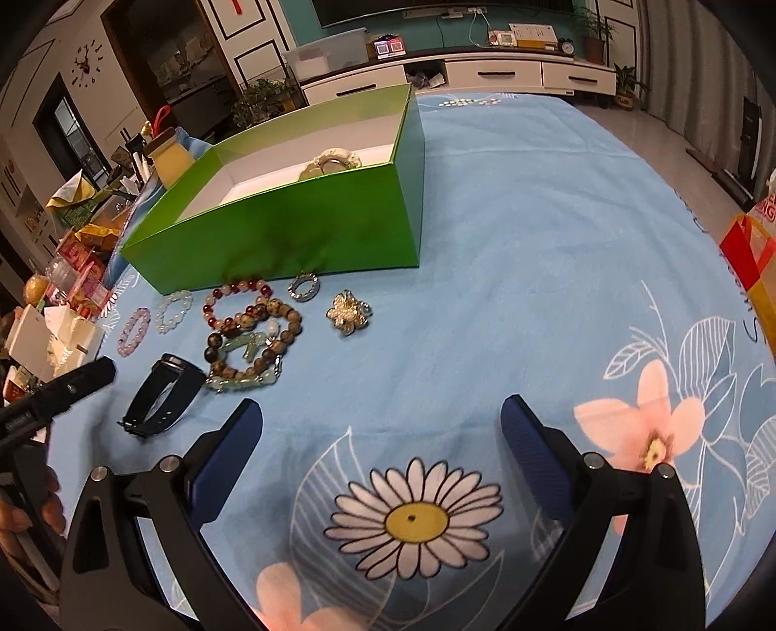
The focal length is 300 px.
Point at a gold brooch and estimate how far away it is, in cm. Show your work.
Position in the image: (348, 312)
Endpoints: (334, 297), (363, 327)
Size in pixels = sqrt((363 - 334)^2 + (327 - 297)^2) = 42 px
Physical size ≈ 2.4 cm
Distance = focal length * physical size / size in pixels = 300 * 2.4 / 42 = 17.1 cm
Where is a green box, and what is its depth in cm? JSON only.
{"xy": [351, 220], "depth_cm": 16.0}
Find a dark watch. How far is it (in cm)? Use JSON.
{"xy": [170, 369], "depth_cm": 16.3}
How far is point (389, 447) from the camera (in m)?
0.128
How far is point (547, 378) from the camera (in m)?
0.127
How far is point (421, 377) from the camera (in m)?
0.144
